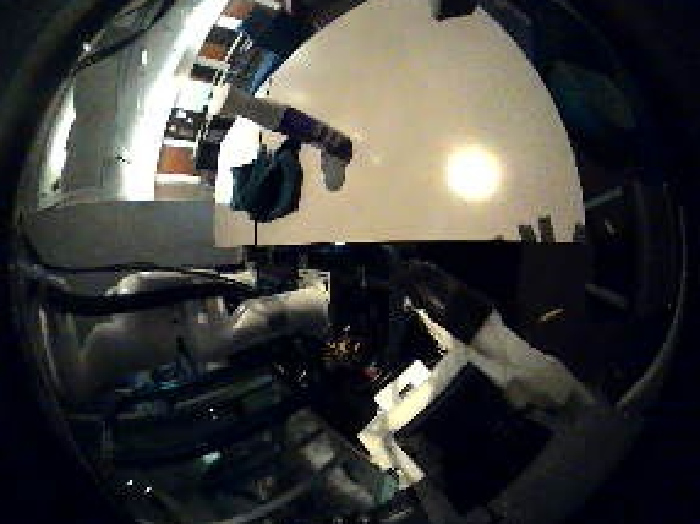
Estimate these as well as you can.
depth from camera for the surface at (233, 133)
Tell me briefly.
Depth: 35.0 inches.

Measured from the camera, is the spot located at (473, 172) farther than the surface at (260, 202)?
nope

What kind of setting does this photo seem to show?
It looks like a dim, cluttered indoor space.

Camera distance of the surface at (331, 150)? Tell me briefly.
Estimated at 13.0 inches.

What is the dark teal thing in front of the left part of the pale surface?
It is hard to be sure, but it looks like a bunched, dark teal shape, perhaps cloth.

The spot located at (424, 106) — depth? Tell me briefly.
9.4 inches, roughly.

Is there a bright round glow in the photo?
Yes, there is a bright round glow on the right side of the pale area.

